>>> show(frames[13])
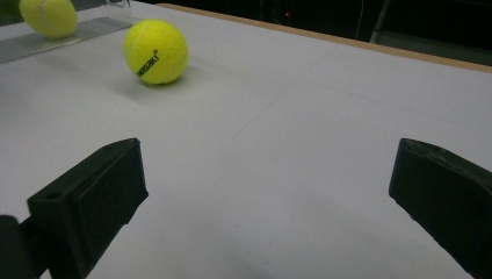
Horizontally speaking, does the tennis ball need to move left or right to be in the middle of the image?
right
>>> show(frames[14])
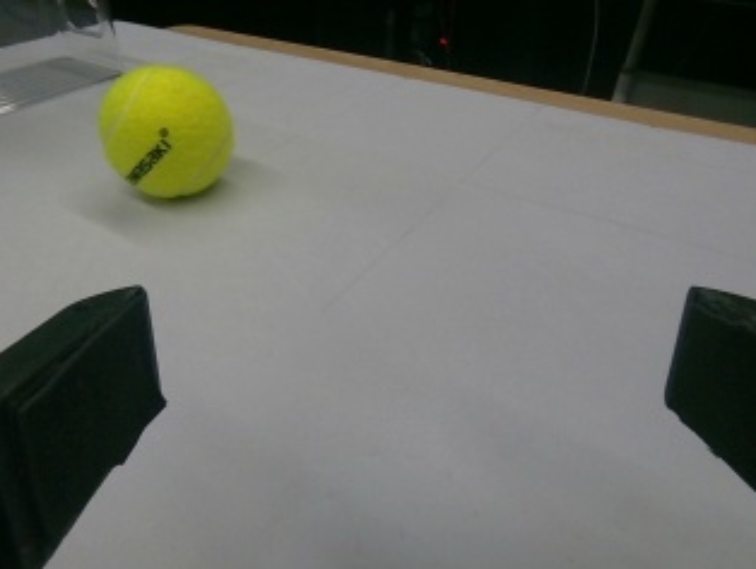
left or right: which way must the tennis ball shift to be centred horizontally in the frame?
right
